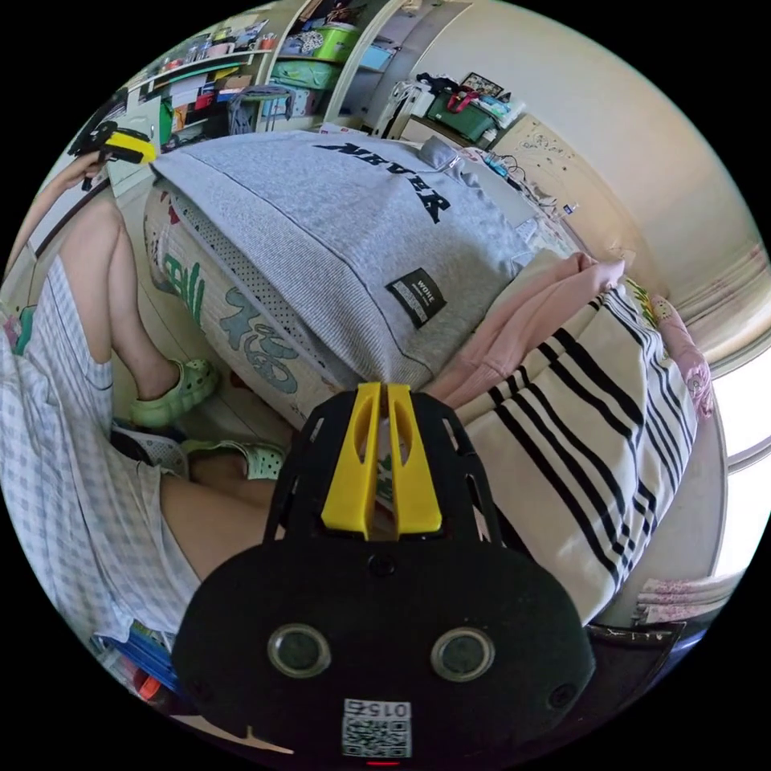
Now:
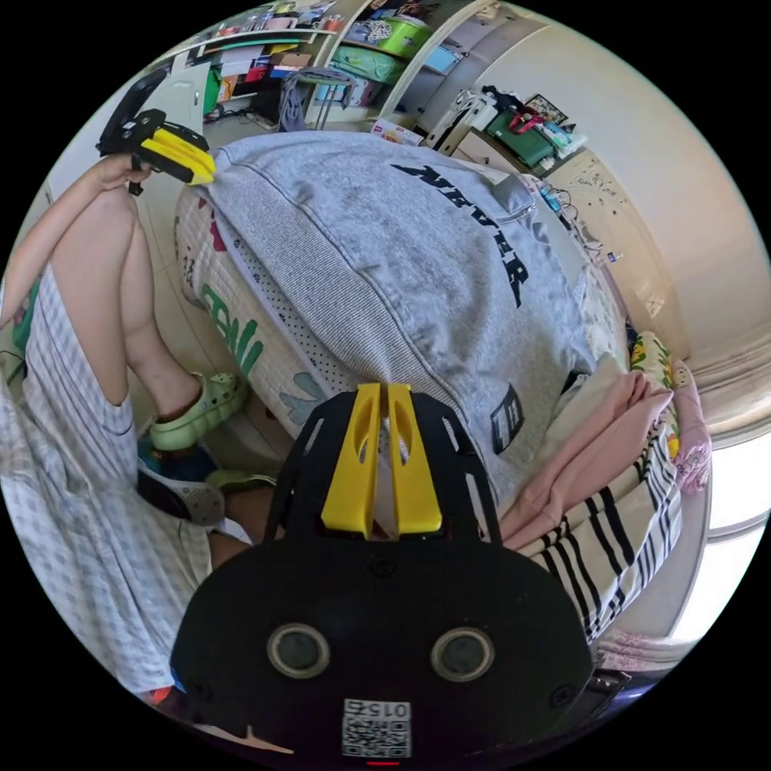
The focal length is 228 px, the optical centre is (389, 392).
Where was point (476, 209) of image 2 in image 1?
[394, 164]
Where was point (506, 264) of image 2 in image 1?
[421, 196]
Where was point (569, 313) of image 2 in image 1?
[509, 239]
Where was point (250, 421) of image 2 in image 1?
[223, 401]
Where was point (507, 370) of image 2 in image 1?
[421, 258]
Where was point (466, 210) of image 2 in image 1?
[381, 166]
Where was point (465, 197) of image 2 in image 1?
[383, 159]
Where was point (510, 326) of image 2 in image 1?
[424, 231]
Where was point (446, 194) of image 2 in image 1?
[364, 158]
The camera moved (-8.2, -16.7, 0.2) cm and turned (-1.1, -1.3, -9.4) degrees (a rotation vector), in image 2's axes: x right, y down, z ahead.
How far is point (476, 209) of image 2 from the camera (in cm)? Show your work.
Match in image 1: (394, 164)
Lens distortion: too large to triangulate
Depth ≈ 39.9 cm
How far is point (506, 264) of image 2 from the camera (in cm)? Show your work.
Match in image 1: (421, 196)
Lens distortion: too large to triangulate
Depth ≈ 37.7 cm
